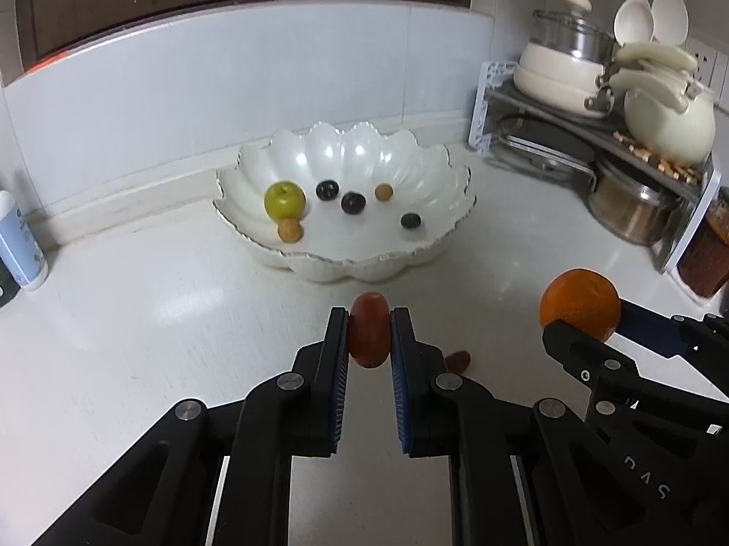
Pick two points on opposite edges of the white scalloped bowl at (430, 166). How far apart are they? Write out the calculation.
Real span ≈ 26.6 cm
Edges: (212, 202), (476, 202)
Span in pixels = 476 − 212 = 264 px
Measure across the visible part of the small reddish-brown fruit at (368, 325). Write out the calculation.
Real span ≈ 2.8 cm
Edges: (368, 292), (368, 367)
Span in pixels = 367 − 292 = 75 px
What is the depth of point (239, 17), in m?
0.334
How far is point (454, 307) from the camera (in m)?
0.311
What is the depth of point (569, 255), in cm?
37.4
